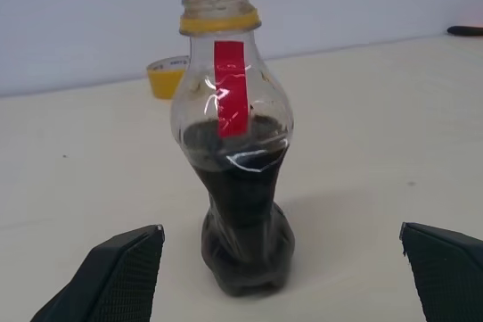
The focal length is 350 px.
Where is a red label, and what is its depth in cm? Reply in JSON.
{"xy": [228, 53], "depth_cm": 14.0}
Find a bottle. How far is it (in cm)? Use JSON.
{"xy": [232, 115], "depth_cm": 14.1}
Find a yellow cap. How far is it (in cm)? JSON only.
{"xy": [167, 71], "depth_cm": 45.9}
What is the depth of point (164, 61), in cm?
51.8
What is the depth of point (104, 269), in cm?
7.0
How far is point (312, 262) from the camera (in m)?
0.210
